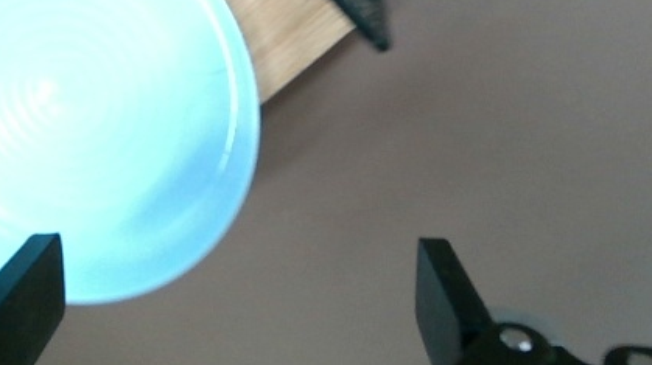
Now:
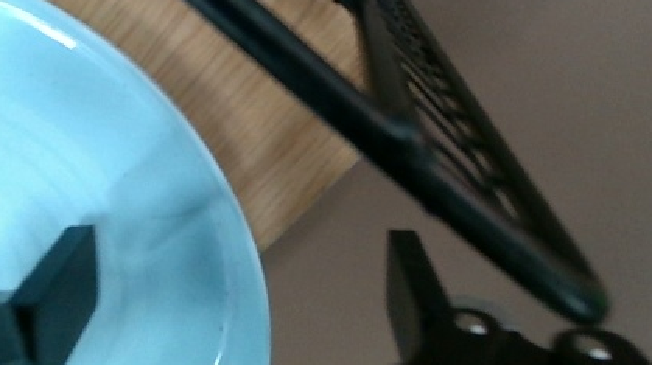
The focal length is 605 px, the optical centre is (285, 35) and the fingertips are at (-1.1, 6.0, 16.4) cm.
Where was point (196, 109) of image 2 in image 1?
[232, 8]
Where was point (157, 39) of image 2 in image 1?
out of view
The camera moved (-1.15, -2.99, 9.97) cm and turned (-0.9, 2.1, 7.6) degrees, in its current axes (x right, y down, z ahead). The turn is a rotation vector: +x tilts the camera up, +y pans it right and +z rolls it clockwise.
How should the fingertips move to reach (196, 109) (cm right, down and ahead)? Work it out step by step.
In image 1: (232, 8)
Lens distortion: small
With the camera's turn undone = (232, 8) rotated by (0.9, -2.1, -7.6) degrees = (206, 7)
Disparity in y = 7 - 109 = -102 px
Pixels from centre = 7 - 35 = -28 px
Depth = (focal length · move down - pixels from centre · move ahead) / disparity = (605 · (-2.99) - (-28) · 9.97) / (-102) = (-1808.95 - (-279.16)) / (-102) = -1529.79 / (-102) = 15.0 cm
Right of the camera = (x - centre x) · depth / focal length = (196 - 285) · 15.0 / 605 = -2.2 cm
Down from the camera = (y - centre y) · depth / focal length = (109 - 35) · 15.0 / 605 = 1.8 cm
From the fingertips = (right, down, depth) - fingertips = (-2.2, 1.8, 15.0) - (-1.1, 6.0, 16.4) = (-1.1, -4.2, -1.4) cm
Would closing now pinch that exact spot? no
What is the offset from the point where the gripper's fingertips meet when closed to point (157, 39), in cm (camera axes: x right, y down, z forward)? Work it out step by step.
In image 1: out of view, so can't triangulate
Depth ≈ 14.7 cm
Right of the camera = (x - centre x) · depth / focal length = (157 - 285) · 14.7 / 605 = -3.1 cm
Down from the camera = (y - centre y) · depth / focal length = (39 - 35) · 14.7 / 605 = 0.1 cm
From the fingertips = (right, down, depth) - fingertips = (-3.1, 0.1, 14.7) - (-1.1, 6.0, 16.4) = (-2.0, -5.9, -1.7) cm
Would closing now pinch that exact spot? no
